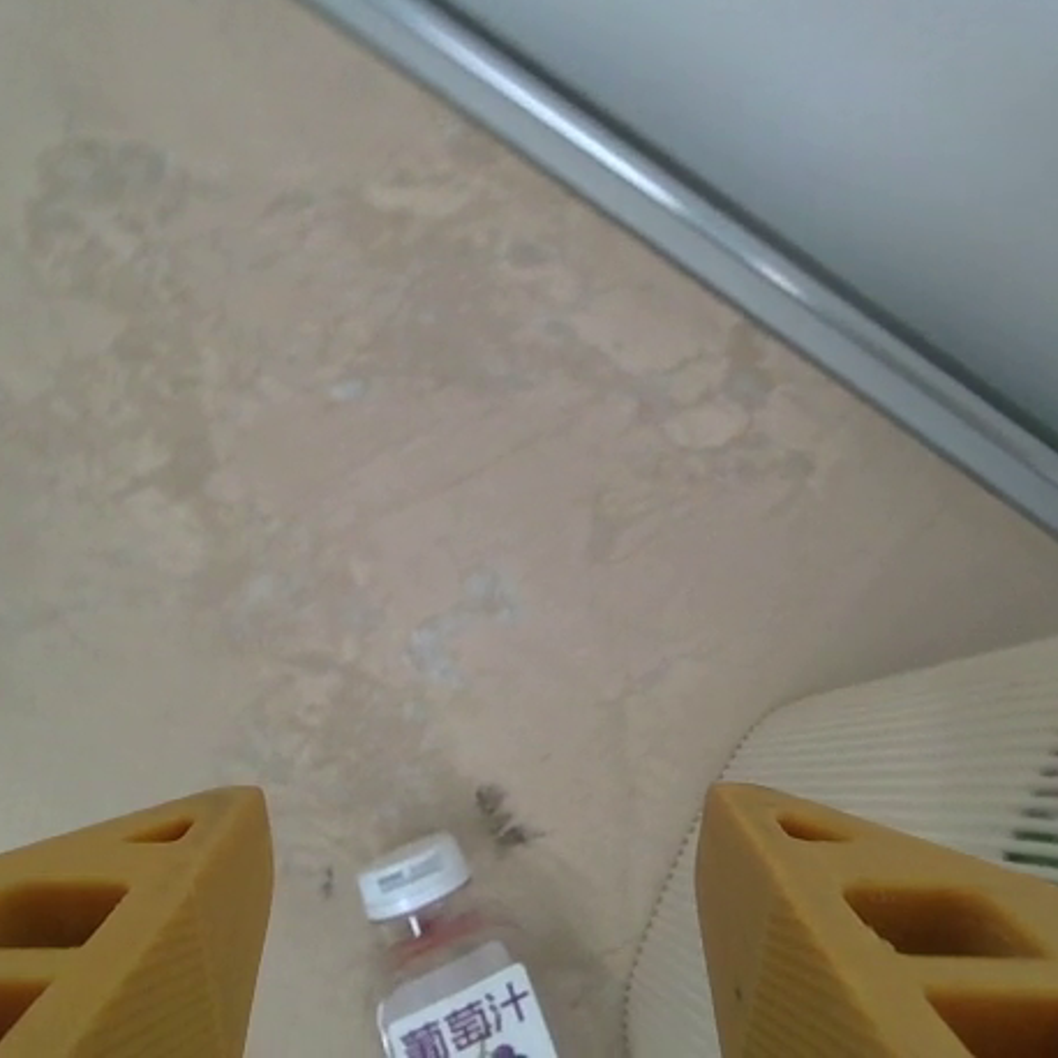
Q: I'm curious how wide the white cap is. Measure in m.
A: ~0.022 m
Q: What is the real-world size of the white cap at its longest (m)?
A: ~0.040 m
